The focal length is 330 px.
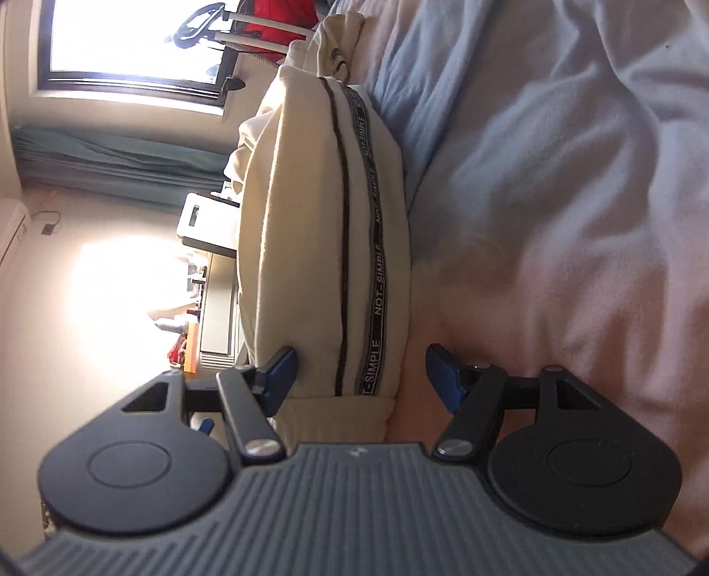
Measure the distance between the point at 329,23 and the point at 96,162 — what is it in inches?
77.57

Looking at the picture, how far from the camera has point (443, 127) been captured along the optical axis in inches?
6.88

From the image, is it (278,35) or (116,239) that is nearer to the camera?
(278,35)

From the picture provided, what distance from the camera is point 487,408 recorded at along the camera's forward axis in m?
0.070

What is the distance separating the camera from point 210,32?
78.2 cm

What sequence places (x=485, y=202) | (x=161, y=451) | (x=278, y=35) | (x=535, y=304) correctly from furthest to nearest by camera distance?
(x=278, y=35) > (x=485, y=202) > (x=535, y=304) > (x=161, y=451)

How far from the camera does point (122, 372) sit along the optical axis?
1331 millimetres

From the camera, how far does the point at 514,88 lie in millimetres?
129

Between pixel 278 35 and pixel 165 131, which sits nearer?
pixel 278 35

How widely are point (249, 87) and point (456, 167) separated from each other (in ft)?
5.694

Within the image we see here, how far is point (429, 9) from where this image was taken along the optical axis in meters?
0.204

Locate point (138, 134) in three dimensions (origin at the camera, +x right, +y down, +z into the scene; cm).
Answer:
(-134.5, -84.6, 152.0)

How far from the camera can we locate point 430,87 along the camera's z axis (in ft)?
0.636

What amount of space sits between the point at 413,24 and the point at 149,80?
1948 mm

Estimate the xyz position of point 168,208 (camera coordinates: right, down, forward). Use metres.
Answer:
(-1.281, -0.441, 1.892)

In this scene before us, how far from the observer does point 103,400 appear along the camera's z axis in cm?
120.8

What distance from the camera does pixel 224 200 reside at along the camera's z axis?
1.545 metres

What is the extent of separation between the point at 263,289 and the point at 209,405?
66 millimetres

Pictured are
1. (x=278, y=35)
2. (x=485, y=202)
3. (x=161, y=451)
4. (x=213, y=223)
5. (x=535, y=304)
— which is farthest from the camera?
(x=213, y=223)

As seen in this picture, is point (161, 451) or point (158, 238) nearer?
point (161, 451)

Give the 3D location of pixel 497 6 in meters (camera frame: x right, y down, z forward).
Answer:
(0.078, -0.154, 0.130)

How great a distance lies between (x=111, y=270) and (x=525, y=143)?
6.868 feet

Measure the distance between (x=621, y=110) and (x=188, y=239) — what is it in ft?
4.819
